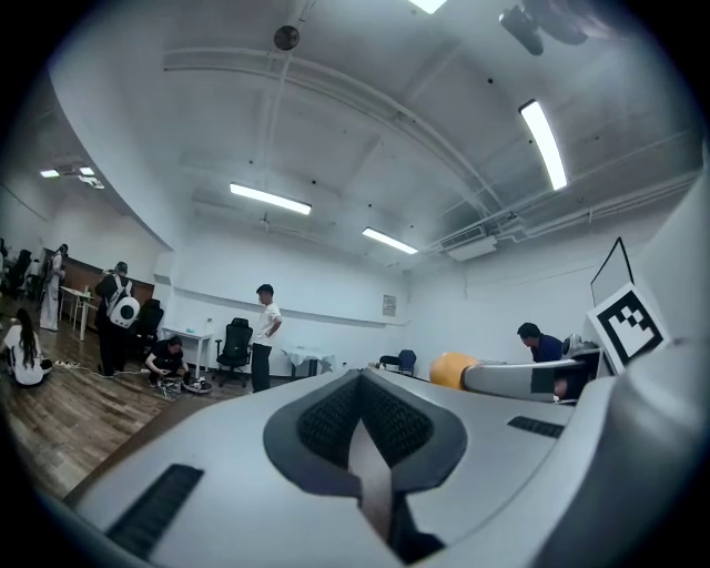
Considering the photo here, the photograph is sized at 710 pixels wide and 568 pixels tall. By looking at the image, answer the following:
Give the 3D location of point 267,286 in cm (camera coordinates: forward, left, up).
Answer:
(237.3, 136.8, -3.0)

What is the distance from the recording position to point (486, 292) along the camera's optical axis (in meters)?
3.155

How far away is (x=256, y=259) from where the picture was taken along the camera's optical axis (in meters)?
3.374

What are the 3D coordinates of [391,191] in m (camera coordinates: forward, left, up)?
(2.775, -0.596, 1.691)

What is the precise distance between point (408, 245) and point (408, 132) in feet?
6.569

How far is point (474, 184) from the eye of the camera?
2.270m

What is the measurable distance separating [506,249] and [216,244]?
6.282m

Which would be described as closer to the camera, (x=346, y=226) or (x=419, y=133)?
(x=419, y=133)

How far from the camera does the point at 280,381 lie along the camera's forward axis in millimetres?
3030

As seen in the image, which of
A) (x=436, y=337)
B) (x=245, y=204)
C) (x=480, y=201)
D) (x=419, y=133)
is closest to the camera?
(x=419, y=133)

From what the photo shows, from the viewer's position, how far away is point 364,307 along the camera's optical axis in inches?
173.83

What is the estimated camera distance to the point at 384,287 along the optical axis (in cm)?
481.8

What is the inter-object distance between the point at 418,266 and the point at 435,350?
248.0 centimetres

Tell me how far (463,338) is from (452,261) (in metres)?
1.970

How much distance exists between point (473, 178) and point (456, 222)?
47.12 inches

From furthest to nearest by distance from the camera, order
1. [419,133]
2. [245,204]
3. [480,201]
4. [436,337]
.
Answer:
[436,337] > [245,204] > [480,201] > [419,133]

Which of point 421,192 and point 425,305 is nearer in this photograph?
point 421,192

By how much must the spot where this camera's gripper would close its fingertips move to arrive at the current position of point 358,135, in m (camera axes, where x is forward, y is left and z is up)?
(1.751, -0.004, 2.104)

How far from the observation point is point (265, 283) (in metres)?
3.396

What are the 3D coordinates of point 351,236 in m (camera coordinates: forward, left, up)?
(4.076, 0.170, 1.195)

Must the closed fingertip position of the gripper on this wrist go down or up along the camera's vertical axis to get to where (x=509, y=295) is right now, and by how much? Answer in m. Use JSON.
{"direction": "down", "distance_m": 0.167}

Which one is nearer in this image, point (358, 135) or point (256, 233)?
point (358, 135)

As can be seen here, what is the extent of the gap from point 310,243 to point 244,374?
10.821 feet

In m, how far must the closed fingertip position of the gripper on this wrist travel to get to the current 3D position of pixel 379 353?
4.724

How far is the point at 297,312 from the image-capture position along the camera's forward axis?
365.6 centimetres

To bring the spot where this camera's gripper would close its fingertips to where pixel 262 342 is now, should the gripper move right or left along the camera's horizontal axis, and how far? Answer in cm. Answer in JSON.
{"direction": "left", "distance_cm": 138.0}

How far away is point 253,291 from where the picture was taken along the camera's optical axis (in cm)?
324.9
